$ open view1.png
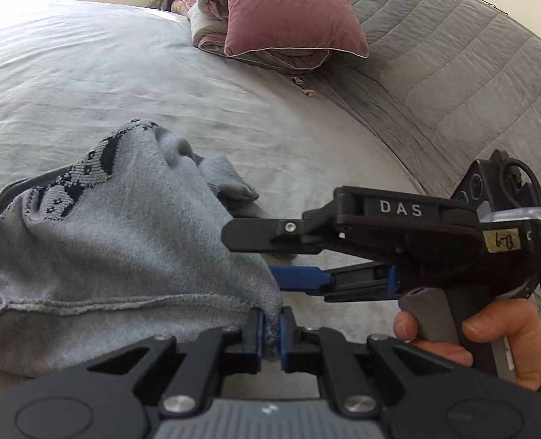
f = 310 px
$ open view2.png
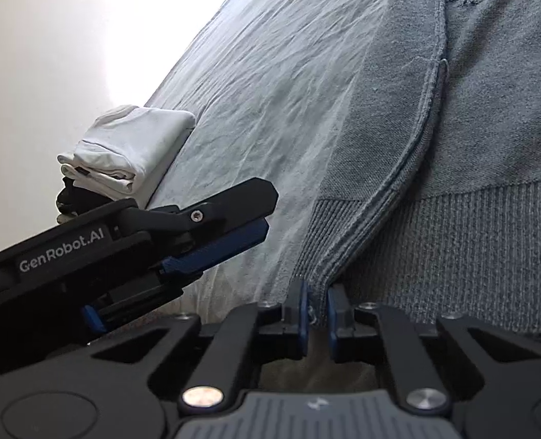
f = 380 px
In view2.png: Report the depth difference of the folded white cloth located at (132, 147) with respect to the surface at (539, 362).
The camera's distance to the folded white cloth located at (132, 147) is greater than its distance to the surface at (539, 362) by 45.4 cm.
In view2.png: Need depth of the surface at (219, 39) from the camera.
Relative to the camera, the surface at (219, 39) sits at a depth of 89.4 cm.
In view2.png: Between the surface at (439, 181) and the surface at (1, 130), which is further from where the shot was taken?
Of the surface at (1, 130) and the surface at (439, 181), the camera is farther from the surface at (1, 130).
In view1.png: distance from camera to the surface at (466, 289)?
Along the camera's viewing axis, the surface at (466, 289) is 15.2 cm out.
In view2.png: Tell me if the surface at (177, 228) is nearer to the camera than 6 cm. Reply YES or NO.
NO
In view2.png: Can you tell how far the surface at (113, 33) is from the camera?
The range from the camera to the surface at (113, 33) is 162.3 cm.
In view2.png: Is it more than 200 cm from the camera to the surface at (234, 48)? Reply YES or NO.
NO
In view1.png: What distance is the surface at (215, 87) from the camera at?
The depth at the surface at (215, 87) is 64.5 cm.
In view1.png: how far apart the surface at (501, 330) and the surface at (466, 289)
A string stretched from the surface at (501, 330) to the surface at (466, 289) would measure 3.5 cm.
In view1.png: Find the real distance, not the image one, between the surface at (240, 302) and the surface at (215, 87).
From the surface at (240, 302) to the surface at (215, 87) it is 61.6 cm.
